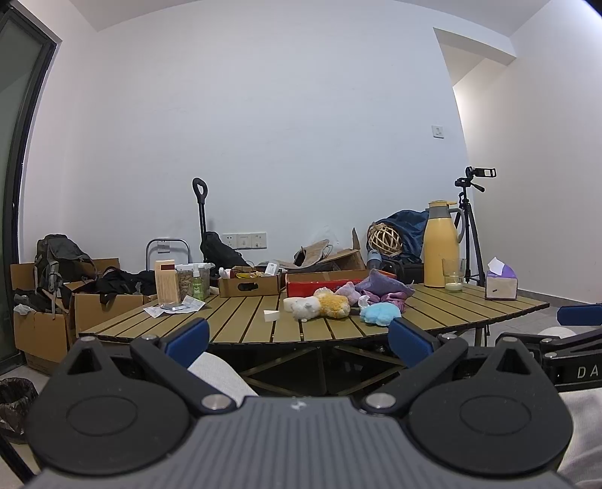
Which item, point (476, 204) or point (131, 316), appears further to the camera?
point (476, 204)

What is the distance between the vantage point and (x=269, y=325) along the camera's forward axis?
61.1 centimetres

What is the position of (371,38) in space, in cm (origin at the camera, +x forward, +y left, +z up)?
(156.5, -52.2, 154.6)

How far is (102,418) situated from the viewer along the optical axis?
0.043 m

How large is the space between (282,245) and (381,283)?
0.979m

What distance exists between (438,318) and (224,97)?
1.687 m

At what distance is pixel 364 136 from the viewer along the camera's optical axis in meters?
1.580

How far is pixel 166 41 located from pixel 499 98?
123.46 inches

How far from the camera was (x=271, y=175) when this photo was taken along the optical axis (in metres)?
1.567

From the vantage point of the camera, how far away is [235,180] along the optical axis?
5.120 ft

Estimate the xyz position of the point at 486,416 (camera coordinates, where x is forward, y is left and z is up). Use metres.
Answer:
(0.045, -0.043, -0.038)

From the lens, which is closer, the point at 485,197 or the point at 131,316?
the point at 131,316

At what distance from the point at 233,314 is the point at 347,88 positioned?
1.559 metres

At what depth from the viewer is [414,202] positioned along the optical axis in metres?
1.591

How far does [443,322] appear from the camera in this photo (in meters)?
0.526

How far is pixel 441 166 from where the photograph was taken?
1595 millimetres

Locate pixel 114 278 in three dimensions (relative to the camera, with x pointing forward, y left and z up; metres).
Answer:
(1.095, 0.862, -0.132)

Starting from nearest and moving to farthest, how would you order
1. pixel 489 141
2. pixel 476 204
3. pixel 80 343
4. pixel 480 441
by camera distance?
pixel 480 441 < pixel 80 343 < pixel 489 141 < pixel 476 204

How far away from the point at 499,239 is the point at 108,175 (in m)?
3.391

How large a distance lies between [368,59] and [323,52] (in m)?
0.313

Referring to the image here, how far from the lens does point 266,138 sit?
156.2cm

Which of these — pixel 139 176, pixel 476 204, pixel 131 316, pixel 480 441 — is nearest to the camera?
pixel 480 441

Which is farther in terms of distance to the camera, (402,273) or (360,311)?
(402,273)
